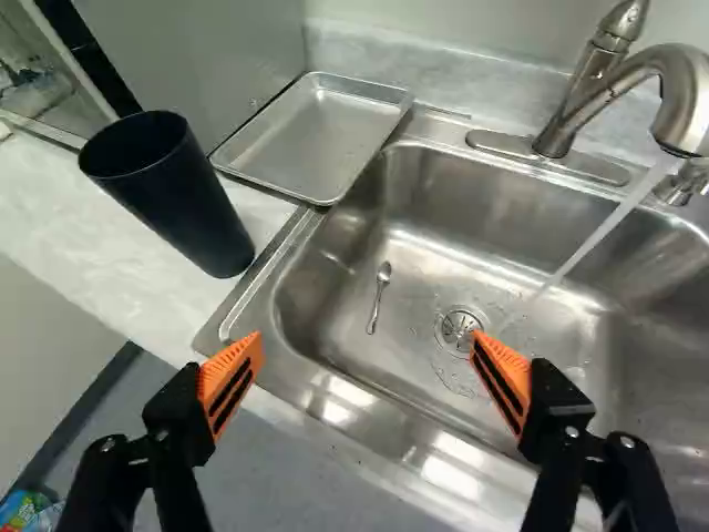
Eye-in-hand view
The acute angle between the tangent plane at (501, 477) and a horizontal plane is 1 deg.
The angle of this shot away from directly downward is 31 deg.
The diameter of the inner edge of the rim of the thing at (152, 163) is 8cm.
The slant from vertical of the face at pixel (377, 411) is 90 deg.
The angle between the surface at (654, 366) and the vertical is 3 deg.
